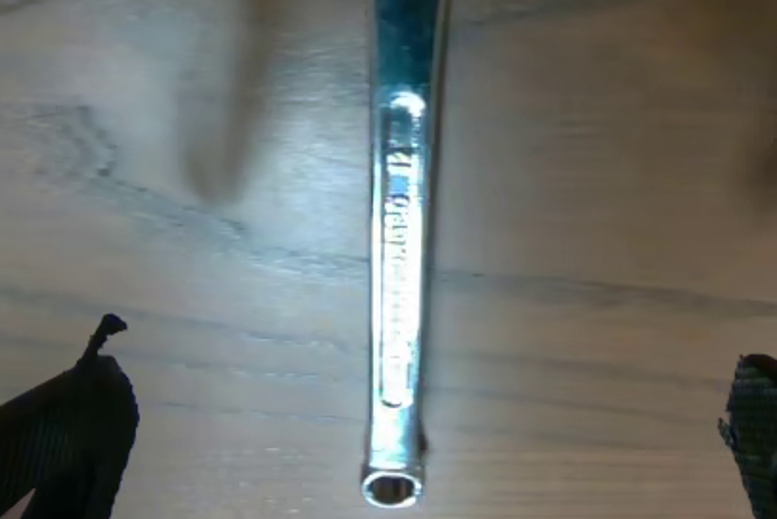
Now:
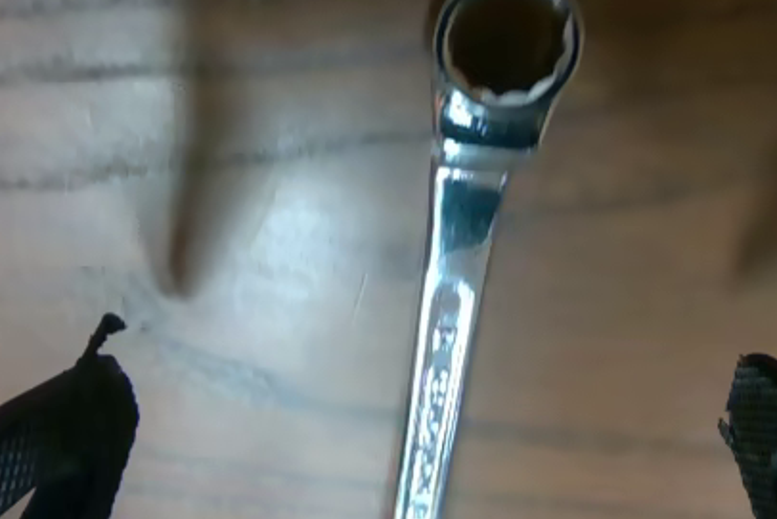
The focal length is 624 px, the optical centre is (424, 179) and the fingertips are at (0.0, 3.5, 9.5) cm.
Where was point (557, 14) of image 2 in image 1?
out of view
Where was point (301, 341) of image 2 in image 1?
[263, 180]
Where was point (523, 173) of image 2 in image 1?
out of view
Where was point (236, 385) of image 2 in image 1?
[204, 234]
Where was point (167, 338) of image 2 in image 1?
[129, 182]
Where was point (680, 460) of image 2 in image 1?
[676, 314]
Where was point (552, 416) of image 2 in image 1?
[533, 263]
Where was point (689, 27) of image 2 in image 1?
out of view
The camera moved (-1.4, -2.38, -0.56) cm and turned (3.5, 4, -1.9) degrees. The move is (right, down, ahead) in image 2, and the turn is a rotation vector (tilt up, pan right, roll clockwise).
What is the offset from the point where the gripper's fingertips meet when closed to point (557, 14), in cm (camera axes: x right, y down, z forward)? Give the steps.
In image 1: out of view, so can't triangulate
Depth ≈ 7.7 cm
Right of the camera = (x - centre x) × depth / focal length = (557 - 424) × 7.7 / 624 = 1.6 cm
Down from the camera = (y - centre y) × depth / focal length = (14 - 179) × 7.7 / 624 = -2.0 cm
From the fingertips = (right, down, depth) - fingertips = (1.6, -2.0, 7.7) - (0.0, 3.5, 9.5) = (1.6, -5.5, -1.8) cm
Between the fingers? no
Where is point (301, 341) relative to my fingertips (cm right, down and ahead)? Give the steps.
In image 1: (263, 180)
Lens distortion: small
Without the rotation = (263, 180) rotated by (-3.5, -4, 1.9) degrees = (215, 212)
Shift in y = 212 - 341 = -129 px
Pixels from centre = 212 - 179 = 33 px
Depth = (focal length × move down - pixels from centre × move ahead) / shift = (624 × (-2.38) - 33 × (-0.56)) / (-129) = (-1485.12 - (-18.48)) / (-129) = -1466.64 / (-129) = 11.4 cm
Right of the camera = (x - centre x) × depth / focal length = (301 - 424) × 11.4 / 624 = -2.2 cm
Down from the camera = (y - centre y) × depth / focal length = (341 - 179) × 11.4 / 624 = 3.0 cm
From the fingertips = (right, down, depth) - fingertips = (-2.2, 3.0, 11.4) - (0.0, 3.5, 9.5) = (-2.2, -0.5, 1.9) cm
Between the fingers? no
